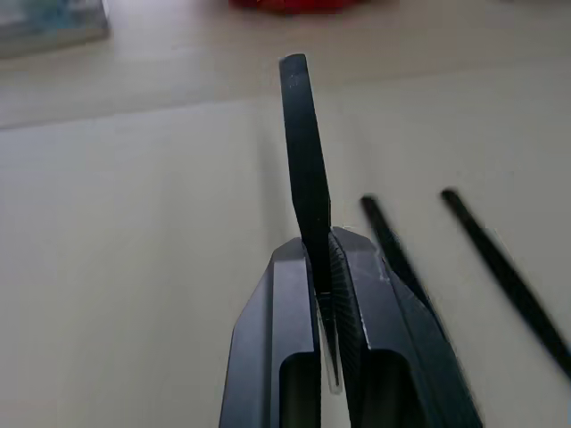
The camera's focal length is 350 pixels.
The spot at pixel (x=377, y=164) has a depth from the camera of 181 millimeters.
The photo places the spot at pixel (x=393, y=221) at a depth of 162 millimeters.
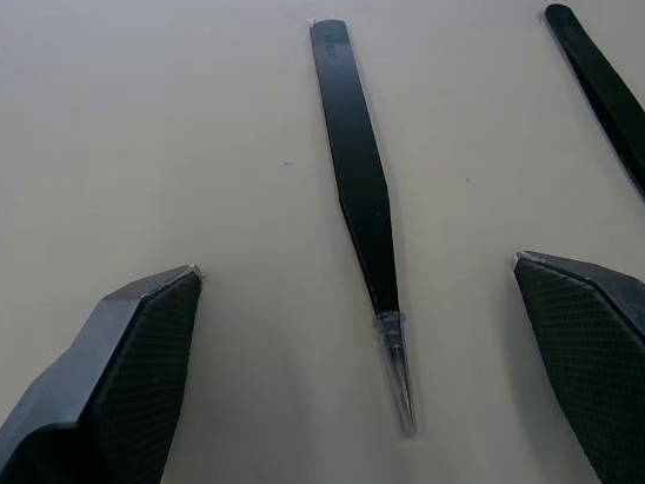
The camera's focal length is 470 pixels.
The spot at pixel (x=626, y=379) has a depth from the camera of 66 millimeters.
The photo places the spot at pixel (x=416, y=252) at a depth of 107 millimeters.
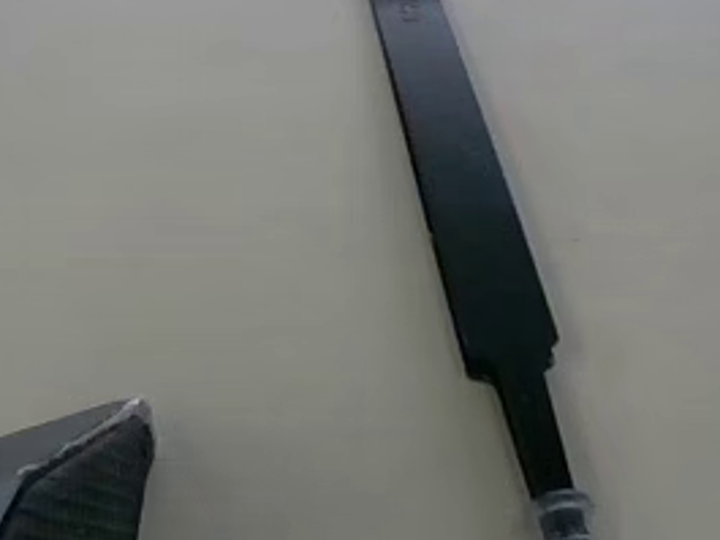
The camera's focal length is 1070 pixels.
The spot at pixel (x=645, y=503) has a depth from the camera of 100 millimeters.
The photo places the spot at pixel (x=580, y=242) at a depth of 119 millimeters.
